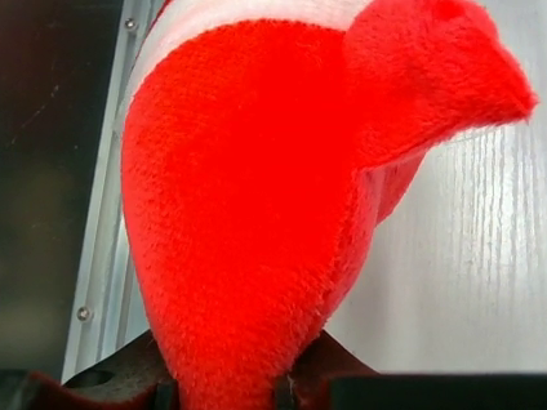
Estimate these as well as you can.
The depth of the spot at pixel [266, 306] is 8.2cm.
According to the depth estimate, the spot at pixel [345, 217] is 9.0cm from the camera.
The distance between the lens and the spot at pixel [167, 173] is 9.1cm.
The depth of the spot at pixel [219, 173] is 9.0cm.
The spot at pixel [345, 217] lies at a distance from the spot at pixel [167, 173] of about 3.3cm.
